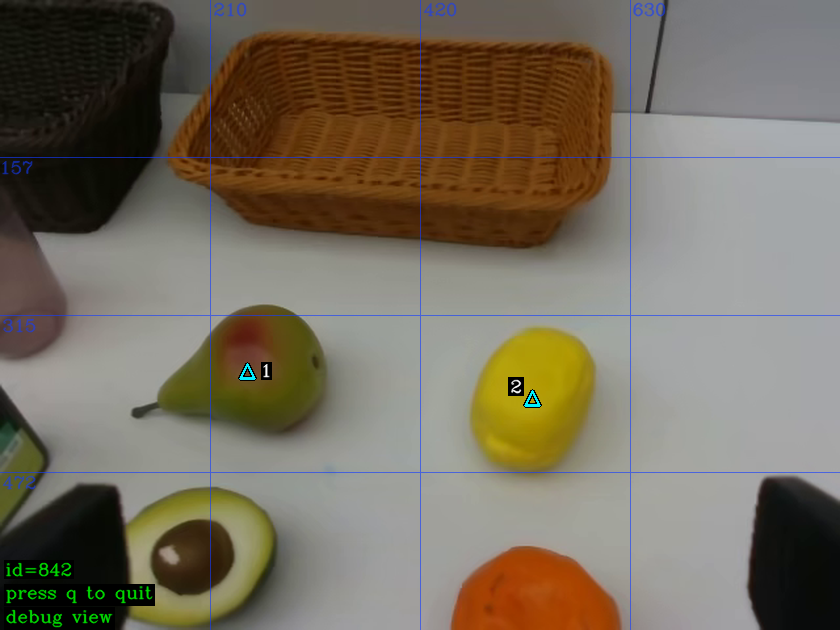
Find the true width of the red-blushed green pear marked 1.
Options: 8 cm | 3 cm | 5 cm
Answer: 8 cm
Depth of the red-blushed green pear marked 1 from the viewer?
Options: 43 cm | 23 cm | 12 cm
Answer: 43 cm
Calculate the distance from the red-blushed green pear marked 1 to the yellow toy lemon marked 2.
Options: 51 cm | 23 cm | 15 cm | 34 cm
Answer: 15 cm
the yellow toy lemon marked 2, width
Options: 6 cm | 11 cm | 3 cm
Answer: 6 cm
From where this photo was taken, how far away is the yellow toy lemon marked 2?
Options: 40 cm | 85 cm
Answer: 40 cm
